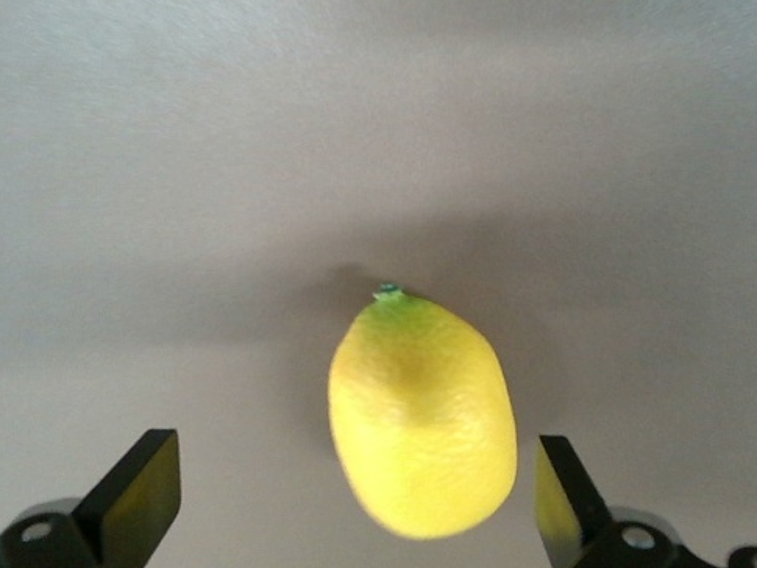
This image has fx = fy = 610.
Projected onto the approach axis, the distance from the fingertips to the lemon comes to 14 millimetres.
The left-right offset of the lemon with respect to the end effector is 17 millimetres to the right.
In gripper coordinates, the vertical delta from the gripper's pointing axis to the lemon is 9 millimetres up.
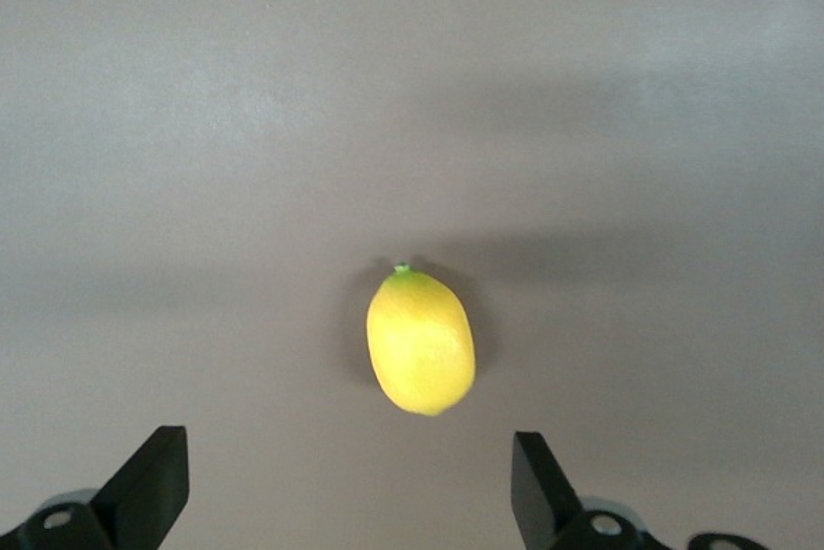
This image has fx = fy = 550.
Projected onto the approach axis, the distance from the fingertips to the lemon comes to 144 millimetres.
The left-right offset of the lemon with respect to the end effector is 28 millimetres to the right.
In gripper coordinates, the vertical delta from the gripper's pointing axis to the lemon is 6 millimetres up.
